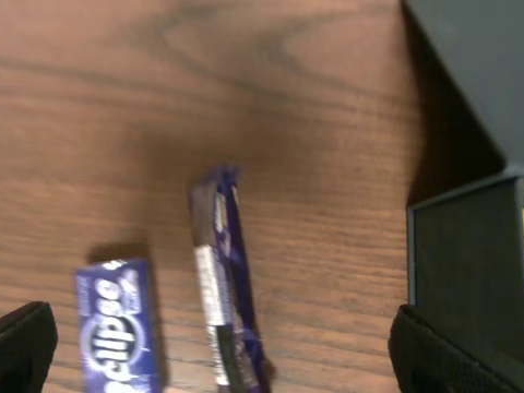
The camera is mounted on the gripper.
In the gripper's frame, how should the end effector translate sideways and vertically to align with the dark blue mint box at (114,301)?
The alignment correction needed for the dark blue mint box at (114,301) in gripper coordinates is 0.055 m left and 0.060 m down.

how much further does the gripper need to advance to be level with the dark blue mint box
About 0.073 m, forward only.

